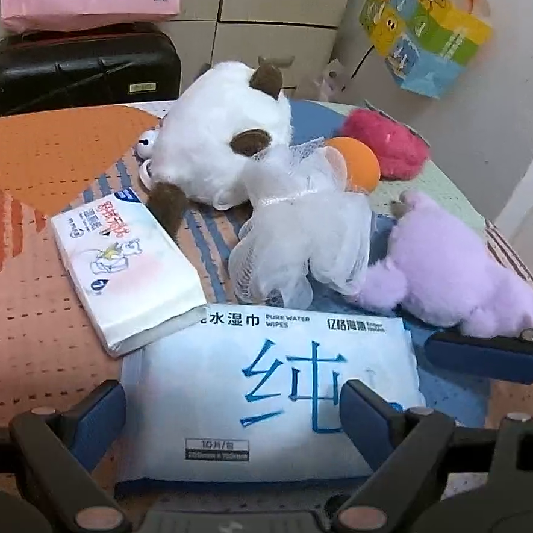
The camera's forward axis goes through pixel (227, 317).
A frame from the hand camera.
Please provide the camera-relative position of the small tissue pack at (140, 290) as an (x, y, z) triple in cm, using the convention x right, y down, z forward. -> [-3.1, 0.3, 16.1]
